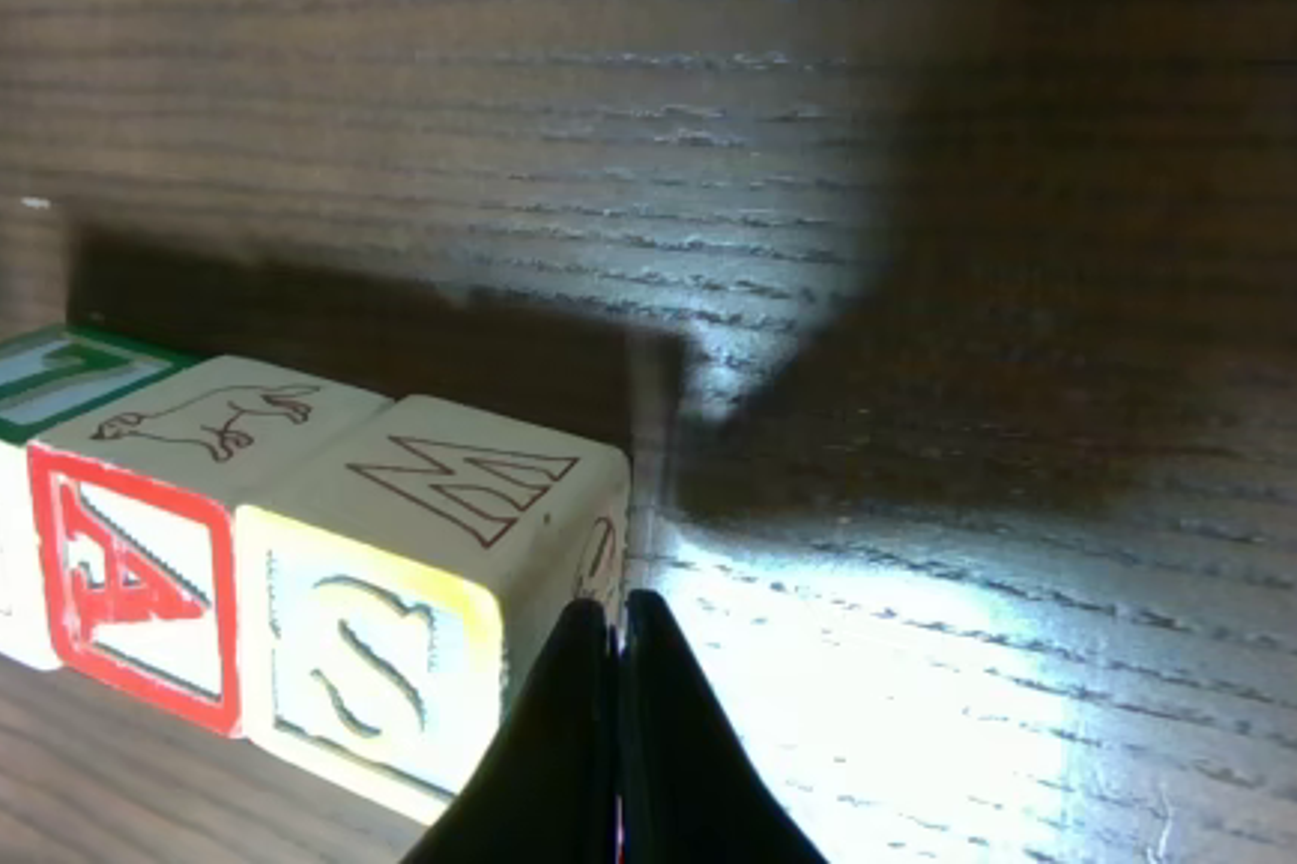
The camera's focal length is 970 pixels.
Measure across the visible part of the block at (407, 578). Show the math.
Actual size ≈ 4.1 cm
Opposite edges: (265, 747), (533, 429)
Apparent size = √((533 − 265)² + (747 − 429)²) = 416 px
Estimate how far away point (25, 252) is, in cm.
14.0
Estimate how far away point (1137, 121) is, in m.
0.08
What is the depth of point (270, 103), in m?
0.12
